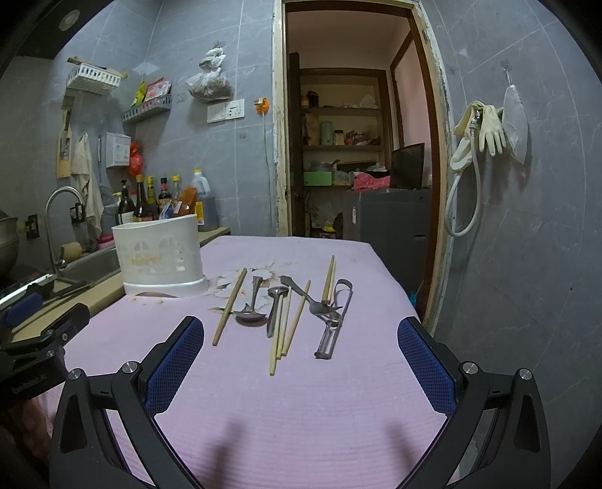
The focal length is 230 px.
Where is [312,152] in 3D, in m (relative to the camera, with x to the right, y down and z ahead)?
(0.127, -0.928, 2.049)

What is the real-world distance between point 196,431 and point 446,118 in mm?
1171

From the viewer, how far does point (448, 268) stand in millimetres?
889

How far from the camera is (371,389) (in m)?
0.169

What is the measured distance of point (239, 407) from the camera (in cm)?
15.4

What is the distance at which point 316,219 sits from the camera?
7.147 ft

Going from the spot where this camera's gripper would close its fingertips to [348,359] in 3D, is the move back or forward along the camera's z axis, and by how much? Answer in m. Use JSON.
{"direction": "forward", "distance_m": 0.082}

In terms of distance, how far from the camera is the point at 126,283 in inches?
13.80

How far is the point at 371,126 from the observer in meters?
1.941

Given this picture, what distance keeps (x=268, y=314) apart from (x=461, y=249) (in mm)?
933

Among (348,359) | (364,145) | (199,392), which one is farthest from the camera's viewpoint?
(364,145)

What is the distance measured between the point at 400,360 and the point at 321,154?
2115mm

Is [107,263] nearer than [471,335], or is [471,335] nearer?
[107,263]

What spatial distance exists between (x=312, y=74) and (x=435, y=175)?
1703 millimetres

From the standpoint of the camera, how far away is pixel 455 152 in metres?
0.695

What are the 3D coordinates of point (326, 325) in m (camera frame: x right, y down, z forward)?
(0.033, 0.089, 0.268)

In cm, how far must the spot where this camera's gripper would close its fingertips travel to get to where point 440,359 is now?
8.0

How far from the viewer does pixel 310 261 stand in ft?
1.649

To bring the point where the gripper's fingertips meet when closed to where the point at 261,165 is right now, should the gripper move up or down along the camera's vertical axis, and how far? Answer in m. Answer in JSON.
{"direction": "up", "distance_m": 0.381}

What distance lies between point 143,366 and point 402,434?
0.562 feet

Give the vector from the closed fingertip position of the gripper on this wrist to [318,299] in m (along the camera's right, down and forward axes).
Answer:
(0.027, 0.035, 0.206)

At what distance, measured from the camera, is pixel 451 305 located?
3.009ft

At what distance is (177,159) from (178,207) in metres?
0.271

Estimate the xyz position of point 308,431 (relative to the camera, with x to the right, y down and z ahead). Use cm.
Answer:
(0.7, 13.3, 13.2)

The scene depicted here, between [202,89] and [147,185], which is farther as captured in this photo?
[147,185]

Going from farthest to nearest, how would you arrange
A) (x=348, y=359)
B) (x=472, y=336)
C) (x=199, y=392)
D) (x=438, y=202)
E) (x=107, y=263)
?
(x=438, y=202) → (x=472, y=336) → (x=107, y=263) → (x=348, y=359) → (x=199, y=392)

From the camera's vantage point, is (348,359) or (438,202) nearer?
(348,359)
